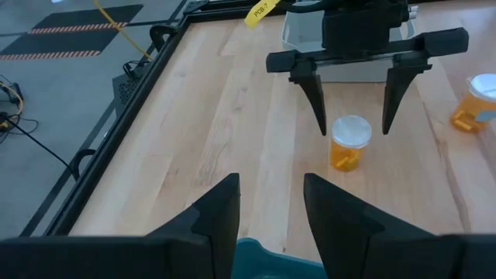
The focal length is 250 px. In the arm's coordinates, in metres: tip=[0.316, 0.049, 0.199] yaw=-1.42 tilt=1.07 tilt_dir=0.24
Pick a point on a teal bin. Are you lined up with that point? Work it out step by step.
Teal bin: at (259, 263)
Where the gripper would land, going straight down: below the picture
Gap right in the picture: about -0.030 m
Gap up in the picture: about 0.014 m
Picture right, in the arm's axes = (cos(yaw), sin(yaw)) = (cos(-1.42), sin(-1.42)) = (0.150, -0.989)
Picture up, in the arm's axes = (-sin(yaw), cos(yaw)) = (0.989, 0.150)
Move = gap right * picture right + gap up * picture up = -0.030 * (0.150, -0.989) + 0.014 * (0.989, 0.150) = (0.009, 0.032) m
New position = tip + move = (0.316, 0.049) + (0.009, 0.032) = (0.325, 0.081) m
Length of the move = sqrt(0.009^2 + 0.032^2) = 0.033 m
Lined up (within 0.02 m)? 0.033 >= 0.02, so no
